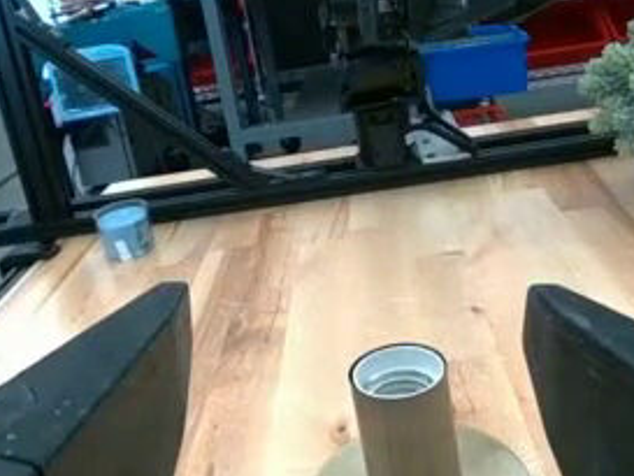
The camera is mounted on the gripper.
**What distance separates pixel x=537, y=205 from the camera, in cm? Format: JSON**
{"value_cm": 65.0}

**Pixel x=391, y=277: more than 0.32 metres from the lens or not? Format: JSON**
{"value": true}

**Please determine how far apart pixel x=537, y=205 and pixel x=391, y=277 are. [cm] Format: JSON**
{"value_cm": 16.2}

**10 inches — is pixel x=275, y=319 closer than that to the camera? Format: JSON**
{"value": false}

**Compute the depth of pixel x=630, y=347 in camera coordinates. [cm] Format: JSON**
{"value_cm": 8.6}

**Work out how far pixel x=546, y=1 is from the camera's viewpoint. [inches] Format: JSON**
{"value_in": 22.2}

